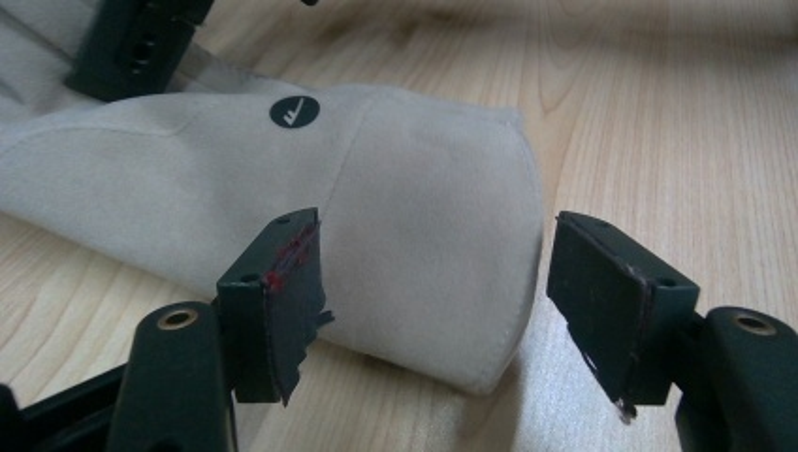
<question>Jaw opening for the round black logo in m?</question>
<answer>I'd say 0.014 m.</answer>
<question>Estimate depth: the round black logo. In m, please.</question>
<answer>Depth: 0.112 m.</answer>
